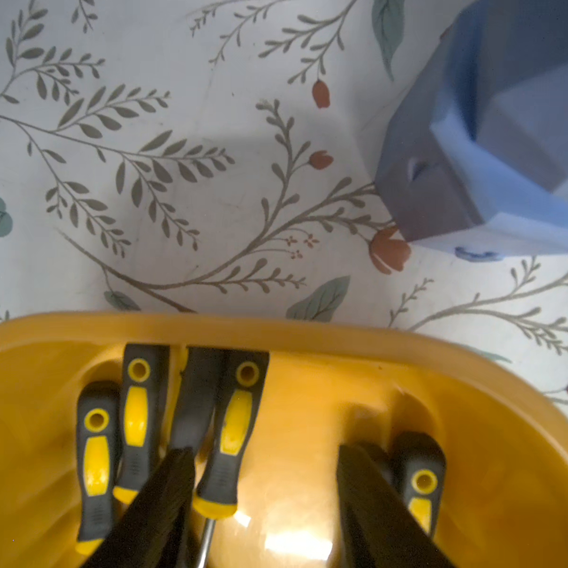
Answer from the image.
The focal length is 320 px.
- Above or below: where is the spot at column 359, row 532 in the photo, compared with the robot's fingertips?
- below
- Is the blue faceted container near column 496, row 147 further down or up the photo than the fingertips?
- up
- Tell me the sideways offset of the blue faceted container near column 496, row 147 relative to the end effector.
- right: 46 millimeters
